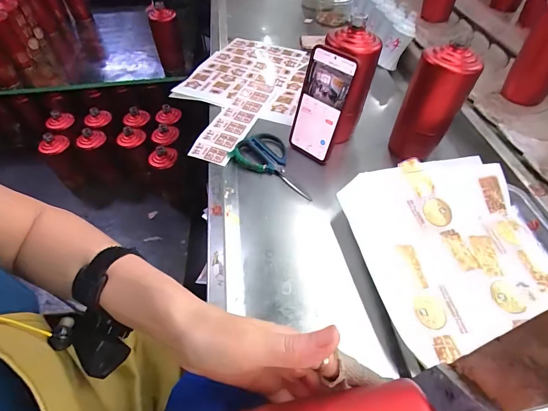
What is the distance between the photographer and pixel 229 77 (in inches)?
28.03

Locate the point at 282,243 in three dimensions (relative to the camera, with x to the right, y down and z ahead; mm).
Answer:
(11, 51, 423)

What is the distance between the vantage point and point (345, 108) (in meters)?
0.505

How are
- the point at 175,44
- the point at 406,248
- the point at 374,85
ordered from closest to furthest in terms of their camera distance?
the point at 406,248
the point at 374,85
the point at 175,44

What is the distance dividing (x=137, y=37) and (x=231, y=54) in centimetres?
76.9

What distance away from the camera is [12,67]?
1042 mm

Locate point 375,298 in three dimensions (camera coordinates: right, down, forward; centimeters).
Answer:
(11.9, 10.9, 37.5)

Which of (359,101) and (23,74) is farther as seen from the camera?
(23,74)

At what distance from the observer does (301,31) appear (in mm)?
1015

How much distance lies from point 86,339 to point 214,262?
16.6 cm

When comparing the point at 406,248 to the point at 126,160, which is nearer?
the point at 406,248

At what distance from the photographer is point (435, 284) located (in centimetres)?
40.2

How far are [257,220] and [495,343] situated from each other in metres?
0.306

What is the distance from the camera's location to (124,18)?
134.7cm

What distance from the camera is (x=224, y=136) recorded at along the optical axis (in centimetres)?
57.2

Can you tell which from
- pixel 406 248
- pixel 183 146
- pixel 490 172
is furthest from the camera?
pixel 183 146

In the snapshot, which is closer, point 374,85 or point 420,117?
point 420,117

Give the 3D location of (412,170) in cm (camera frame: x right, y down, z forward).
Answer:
(20.7, -5.3, 48.0)

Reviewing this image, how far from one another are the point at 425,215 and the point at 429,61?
0.225 m

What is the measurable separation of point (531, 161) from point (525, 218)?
12.9cm

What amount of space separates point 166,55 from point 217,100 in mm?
554

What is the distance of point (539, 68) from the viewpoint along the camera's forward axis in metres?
0.592

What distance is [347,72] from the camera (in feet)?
1.491
